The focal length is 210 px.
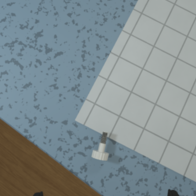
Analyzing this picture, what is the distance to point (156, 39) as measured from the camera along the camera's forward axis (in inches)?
11.06

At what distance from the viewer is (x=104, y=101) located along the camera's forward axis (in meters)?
0.269

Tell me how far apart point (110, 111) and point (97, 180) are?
8.5 centimetres

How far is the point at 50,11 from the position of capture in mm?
285

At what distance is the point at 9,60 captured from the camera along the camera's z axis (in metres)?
0.276

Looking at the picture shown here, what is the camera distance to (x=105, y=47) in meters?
0.280

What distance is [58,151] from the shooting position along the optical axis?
26.2 cm

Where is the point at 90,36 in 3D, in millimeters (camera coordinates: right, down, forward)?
(-10, -82, 281)

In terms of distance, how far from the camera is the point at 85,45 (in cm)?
28.0

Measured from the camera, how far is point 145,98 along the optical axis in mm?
271

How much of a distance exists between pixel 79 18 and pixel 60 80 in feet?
0.287

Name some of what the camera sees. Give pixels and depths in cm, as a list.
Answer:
- bolt [101,149]: 24.9 cm

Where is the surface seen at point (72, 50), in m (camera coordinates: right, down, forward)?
(-0.034, -0.062, 0.279)

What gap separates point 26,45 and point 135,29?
14.4cm

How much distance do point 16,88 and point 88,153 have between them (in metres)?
0.121
